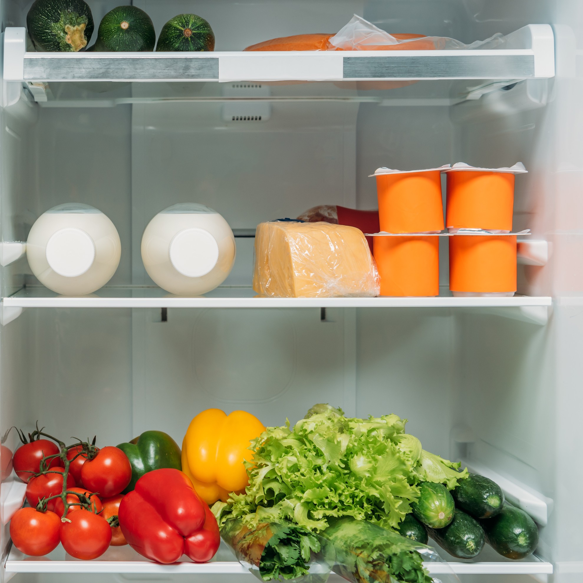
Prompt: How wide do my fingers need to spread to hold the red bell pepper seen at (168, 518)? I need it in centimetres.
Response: roughly 9.7 centimetres

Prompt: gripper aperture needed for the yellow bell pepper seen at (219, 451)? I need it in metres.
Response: roughly 0.098 metres

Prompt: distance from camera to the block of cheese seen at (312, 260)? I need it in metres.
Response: roughly 0.863 metres

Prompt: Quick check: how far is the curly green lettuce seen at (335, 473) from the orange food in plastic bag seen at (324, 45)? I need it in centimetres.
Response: roughly 43.2 centimetres

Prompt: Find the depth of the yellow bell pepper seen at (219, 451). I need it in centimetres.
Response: roughly 89.7 centimetres

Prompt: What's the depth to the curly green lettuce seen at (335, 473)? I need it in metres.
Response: roughly 0.823 metres

